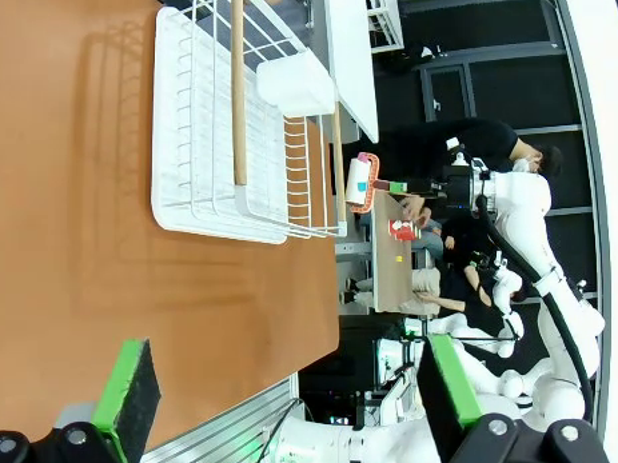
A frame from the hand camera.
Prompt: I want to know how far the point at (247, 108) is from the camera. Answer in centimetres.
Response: 86.1

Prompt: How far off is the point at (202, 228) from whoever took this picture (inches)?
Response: 26.8

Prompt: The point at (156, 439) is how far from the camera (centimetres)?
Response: 54.0

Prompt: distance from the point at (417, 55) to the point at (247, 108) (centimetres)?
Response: 306.1

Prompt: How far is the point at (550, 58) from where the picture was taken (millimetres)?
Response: 3294

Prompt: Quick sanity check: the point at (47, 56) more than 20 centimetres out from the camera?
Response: Yes.

